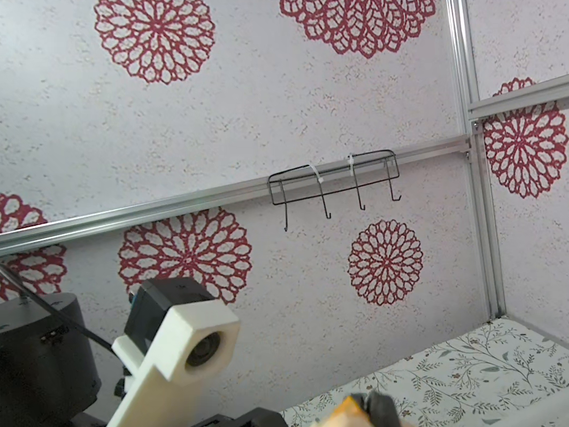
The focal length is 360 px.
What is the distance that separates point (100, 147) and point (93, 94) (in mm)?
76

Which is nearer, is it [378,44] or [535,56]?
[535,56]

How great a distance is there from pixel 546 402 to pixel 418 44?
0.625m

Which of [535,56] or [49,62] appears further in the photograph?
[49,62]

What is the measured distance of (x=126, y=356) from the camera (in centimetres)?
19.7

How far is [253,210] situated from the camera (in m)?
0.684

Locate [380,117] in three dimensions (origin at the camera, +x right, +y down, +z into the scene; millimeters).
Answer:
(193, -180, 693)

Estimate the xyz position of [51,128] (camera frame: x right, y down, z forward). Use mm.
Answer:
(-340, -121, 640)

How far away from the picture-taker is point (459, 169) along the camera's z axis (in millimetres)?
720

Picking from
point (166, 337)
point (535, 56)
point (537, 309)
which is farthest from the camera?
point (537, 309)

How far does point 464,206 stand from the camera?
731mm

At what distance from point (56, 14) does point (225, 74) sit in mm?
241

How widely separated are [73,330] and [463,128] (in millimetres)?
726

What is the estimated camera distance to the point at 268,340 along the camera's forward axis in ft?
2.331

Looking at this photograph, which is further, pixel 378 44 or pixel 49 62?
pixel 378 44

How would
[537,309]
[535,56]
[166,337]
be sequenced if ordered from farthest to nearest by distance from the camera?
[537,309]
[535,56]
[166,337]

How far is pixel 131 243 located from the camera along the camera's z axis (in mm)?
670

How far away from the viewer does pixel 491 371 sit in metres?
0.549

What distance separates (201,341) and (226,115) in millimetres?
537

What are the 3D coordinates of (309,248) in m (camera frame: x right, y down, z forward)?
(0.053, 0.063, 0.704)

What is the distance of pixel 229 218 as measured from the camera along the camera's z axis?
2.238 feet

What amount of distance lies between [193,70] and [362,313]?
1.718 ft

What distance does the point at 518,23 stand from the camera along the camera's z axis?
1.770 feet
